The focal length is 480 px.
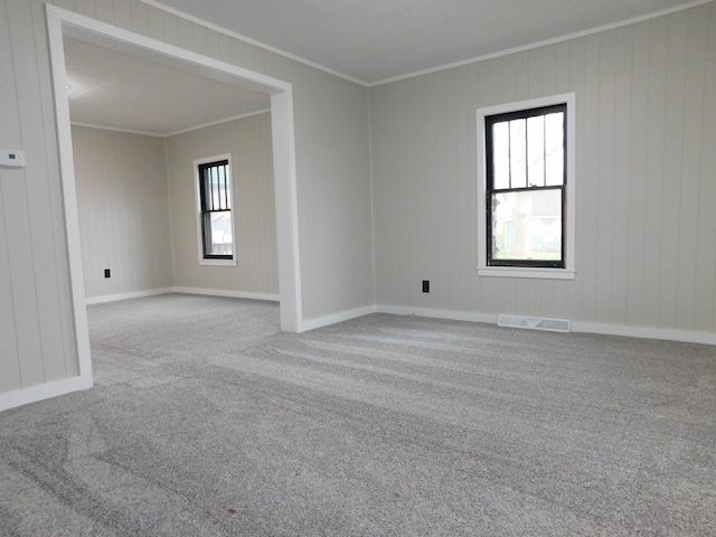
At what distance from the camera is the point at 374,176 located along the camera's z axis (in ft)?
17.8

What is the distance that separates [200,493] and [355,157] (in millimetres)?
4064

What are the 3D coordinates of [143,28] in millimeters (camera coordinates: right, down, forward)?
(-1449, -1623, 3230)

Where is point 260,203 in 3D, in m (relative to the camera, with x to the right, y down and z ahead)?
(-1.37, -0.92, 6.70)

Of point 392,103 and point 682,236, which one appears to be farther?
point 392,103

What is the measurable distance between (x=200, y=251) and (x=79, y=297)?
4.65m

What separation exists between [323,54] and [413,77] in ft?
3.57

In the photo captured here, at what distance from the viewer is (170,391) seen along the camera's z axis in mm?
2953

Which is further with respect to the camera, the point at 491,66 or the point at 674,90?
the point at 491,66

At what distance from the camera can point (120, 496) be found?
1.77 meters

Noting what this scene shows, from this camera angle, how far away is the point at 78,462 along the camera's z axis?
2047 mm

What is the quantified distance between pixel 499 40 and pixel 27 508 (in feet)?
14.7

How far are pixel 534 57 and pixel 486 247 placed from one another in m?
1.77

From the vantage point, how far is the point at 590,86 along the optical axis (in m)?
4.05

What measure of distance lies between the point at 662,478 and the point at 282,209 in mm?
3567

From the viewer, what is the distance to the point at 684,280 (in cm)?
377

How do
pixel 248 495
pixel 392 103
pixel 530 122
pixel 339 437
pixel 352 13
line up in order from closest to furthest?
1. pixel 248 495
2. pixel 339 437
3. pixel 352 13
4. pixel 530 122
5. pixel 392 103

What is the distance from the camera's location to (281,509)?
5.47ft

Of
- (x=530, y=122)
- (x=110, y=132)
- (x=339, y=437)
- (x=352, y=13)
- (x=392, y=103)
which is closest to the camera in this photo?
(x=339, y=437)

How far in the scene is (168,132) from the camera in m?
7.64

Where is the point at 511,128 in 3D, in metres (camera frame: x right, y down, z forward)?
(1.46, -1.33, 4.53)

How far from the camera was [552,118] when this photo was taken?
4309 millimetres

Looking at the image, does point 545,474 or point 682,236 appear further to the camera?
point 682,236
